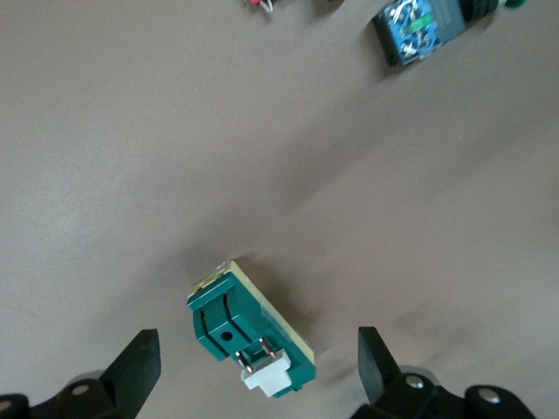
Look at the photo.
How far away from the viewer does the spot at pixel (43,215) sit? ~25.5 cm
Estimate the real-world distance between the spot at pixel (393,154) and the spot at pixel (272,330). ~16.1 cm
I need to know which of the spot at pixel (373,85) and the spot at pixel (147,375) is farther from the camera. the spot at pixel (373,85)
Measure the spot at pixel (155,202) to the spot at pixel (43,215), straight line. ~8.8 cm
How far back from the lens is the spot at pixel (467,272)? ~28.2 cm
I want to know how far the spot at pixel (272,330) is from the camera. ~26.1 cm
